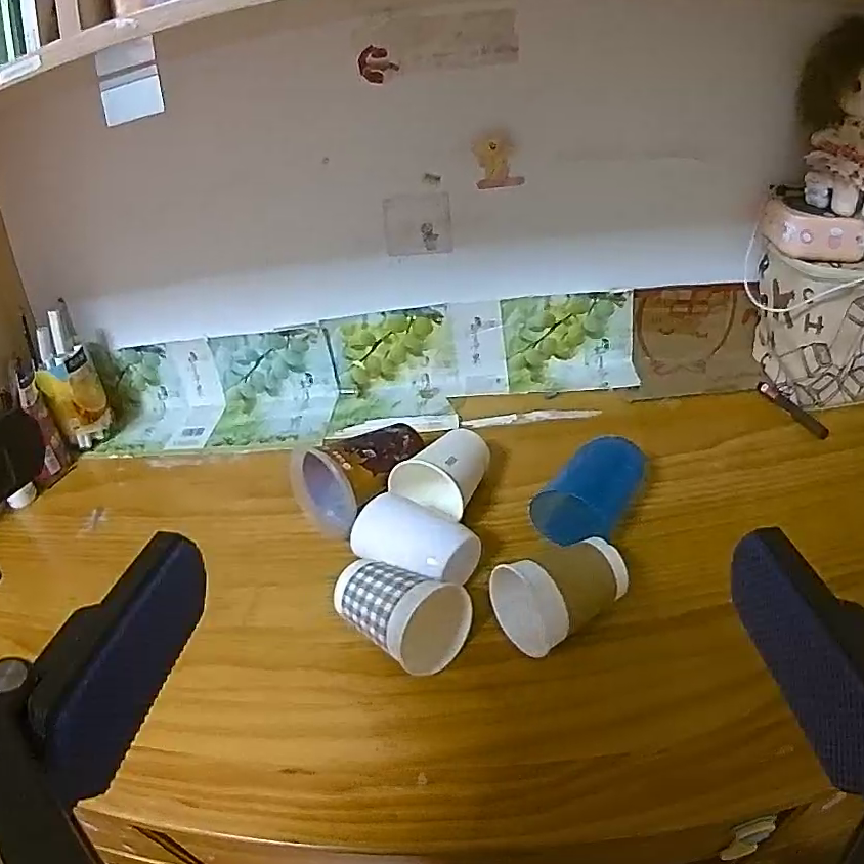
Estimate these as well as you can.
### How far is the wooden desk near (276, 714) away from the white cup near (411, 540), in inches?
6.7 in

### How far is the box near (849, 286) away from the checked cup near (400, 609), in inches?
20.4 in

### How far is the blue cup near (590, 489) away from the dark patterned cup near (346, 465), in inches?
8.0 in

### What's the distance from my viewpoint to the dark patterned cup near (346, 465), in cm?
52.4 cm

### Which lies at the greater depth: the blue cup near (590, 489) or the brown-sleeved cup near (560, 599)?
the blue cup

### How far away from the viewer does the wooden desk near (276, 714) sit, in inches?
15.0 in

